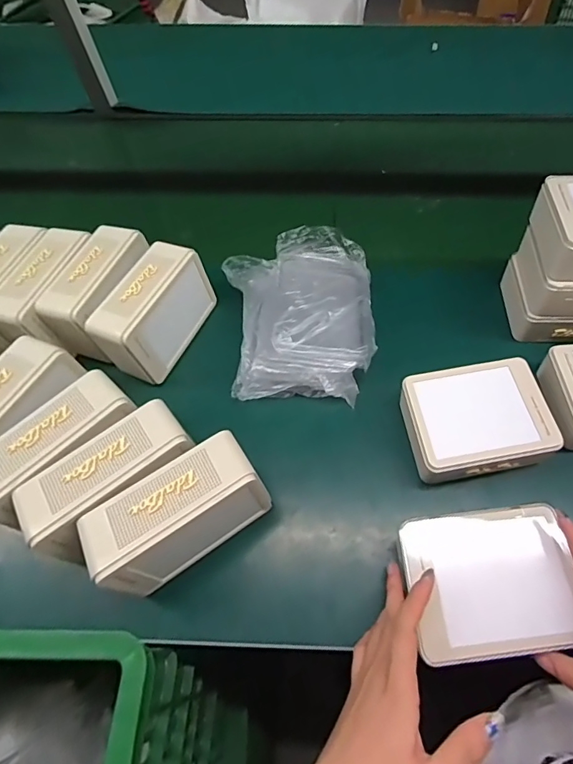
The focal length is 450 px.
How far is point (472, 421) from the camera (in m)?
0.441
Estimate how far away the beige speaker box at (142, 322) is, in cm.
52.4
